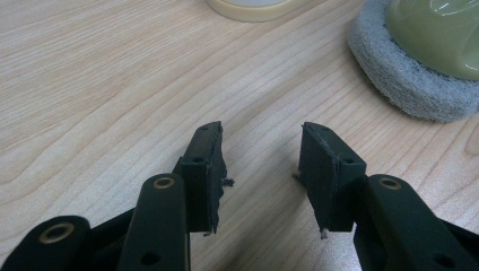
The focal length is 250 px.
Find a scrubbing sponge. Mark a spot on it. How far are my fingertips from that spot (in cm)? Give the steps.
Where the fingertips would meet: pixel (260, 151), depth ≈ 11.4 cm
Scrubbing sponge: pixel (434, 96), depth ≈ 10.5 cm
Forward = object depth - fingertip depth = 10.5 - 11.4 = -0.9 cm
Right of the fingertips ≈ 7.5 cm
Down from the fingertips ≈ -2.4 cm
Distance = √(forward² + right² + down²) = √((-0.9)² + 7.5² + (-2.4)²) = 7.9 cm
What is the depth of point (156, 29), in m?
0.148
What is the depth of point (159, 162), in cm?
11.1
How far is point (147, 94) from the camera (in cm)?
12.7
